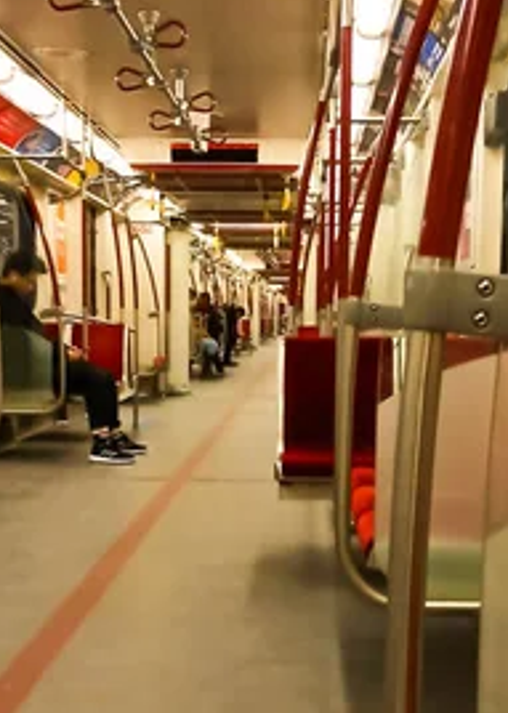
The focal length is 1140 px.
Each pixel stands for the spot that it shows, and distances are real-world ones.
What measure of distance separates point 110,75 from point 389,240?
4.58 meters

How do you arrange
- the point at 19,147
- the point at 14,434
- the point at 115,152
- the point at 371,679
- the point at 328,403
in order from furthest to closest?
the point at 115,152
the point at 19,147
the point at 14,434
the point at 328,403
the point at 371,679

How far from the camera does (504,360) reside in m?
1.46

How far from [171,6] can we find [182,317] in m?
7.76

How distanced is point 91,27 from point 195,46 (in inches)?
35.8

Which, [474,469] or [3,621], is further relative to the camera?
[3,621]

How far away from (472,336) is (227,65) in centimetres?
841

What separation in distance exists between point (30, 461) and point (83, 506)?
6.97ft

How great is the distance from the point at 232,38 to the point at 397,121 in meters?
6.41

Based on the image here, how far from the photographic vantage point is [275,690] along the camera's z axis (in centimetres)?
318

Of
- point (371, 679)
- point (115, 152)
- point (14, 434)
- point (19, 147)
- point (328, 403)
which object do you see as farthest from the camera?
point (115, 152)

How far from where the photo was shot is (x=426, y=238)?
97 centimetres

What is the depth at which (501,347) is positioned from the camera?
1.35m

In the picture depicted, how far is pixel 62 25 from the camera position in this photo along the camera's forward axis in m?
7.82

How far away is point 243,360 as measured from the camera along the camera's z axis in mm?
26568

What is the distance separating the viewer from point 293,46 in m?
8.40

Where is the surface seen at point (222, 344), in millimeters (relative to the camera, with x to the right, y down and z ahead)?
(-588, -207, 20500)

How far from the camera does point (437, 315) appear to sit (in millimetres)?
949

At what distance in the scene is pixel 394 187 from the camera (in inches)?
234

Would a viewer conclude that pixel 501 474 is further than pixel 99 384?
No

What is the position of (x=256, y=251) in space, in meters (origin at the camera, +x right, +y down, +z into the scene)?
(0.04, -2.81, 30.95)

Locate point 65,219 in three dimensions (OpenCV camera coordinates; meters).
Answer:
(-2.12, -1.54, 12.70)

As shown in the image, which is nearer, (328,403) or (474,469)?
(474,469)
